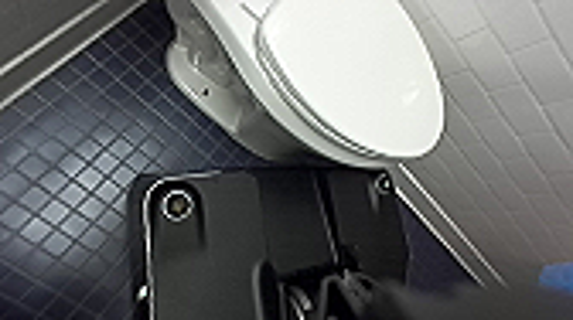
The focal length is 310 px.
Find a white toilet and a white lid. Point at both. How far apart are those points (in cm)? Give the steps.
White toilet: at (308, 73), depth ≈ 51.3 cm
White lid: at (346, 56), depth ≈ 55.8 cm
Gap in the image plane ≈ 8.6 cm
Depth gap = 55.8 − 51.3 = 4.5 cm
Straight-line distance = √(gap in the image plane² + depth gap²) = √(8.6² + 4.5²) = 9.7 cm
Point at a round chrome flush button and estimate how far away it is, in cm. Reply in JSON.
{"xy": [179, 202], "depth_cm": 55.5}
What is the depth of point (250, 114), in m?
0.842
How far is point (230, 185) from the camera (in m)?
0.630
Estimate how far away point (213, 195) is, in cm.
60.7
